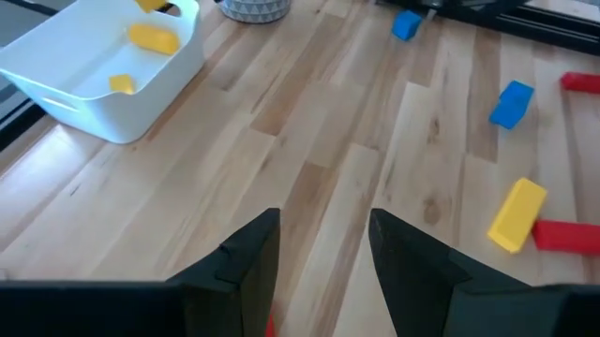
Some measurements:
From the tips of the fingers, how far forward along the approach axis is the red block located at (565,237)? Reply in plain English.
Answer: Ignoring sideways offset, the red block located at (565,237) is ahead of the fingertips along the gripper's pointing direction by 6.8 inches.
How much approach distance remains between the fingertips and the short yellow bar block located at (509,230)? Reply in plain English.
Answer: Along where the gripper points, the separation between its tips and the short yellow bar block located at (509,230) is 7.0 inches.
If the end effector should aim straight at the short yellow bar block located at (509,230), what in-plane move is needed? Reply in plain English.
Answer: Lining the jaws up with the short yellow bar block located at (509,230) requires a translation of 8.1 inches to the right and 4.3 inches down.
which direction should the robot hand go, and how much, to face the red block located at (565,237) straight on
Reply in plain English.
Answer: The planar move that aligns the end effector with the red block located at (565,237) is 10.3 inches to the right and 4.5 inches down.
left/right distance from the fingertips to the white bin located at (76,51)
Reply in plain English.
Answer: Laterally, the white bin lies away from the gripper tips by 11.9 inches to the left.
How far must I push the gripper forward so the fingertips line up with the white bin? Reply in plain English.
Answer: Along the gripper's pointing direction, the white bin lies ahead of the fingertips by 12.6 inches.
